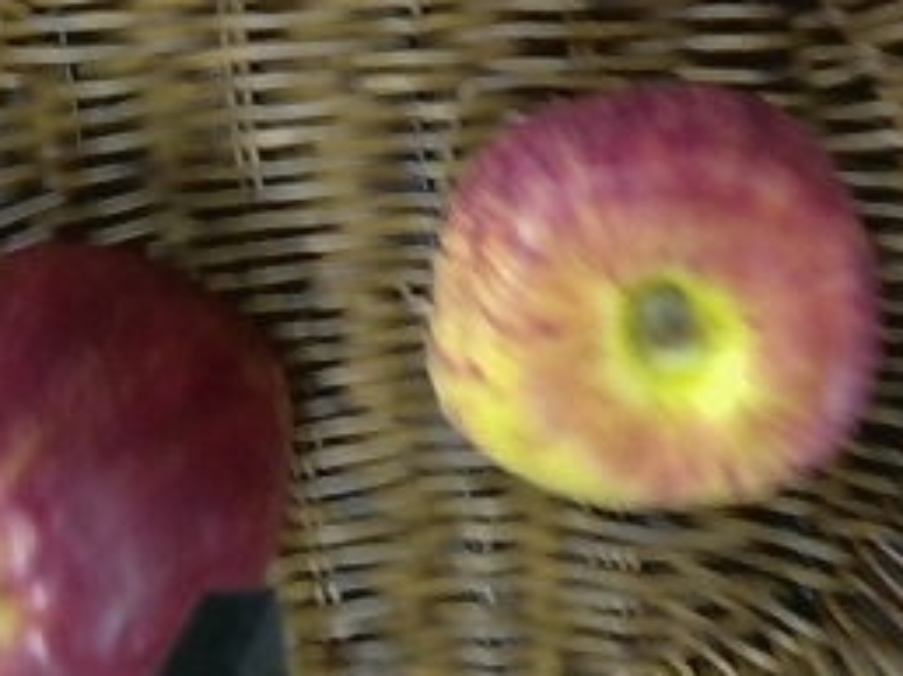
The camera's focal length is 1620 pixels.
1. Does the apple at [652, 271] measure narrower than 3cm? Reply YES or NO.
NO
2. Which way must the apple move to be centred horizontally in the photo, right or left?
left
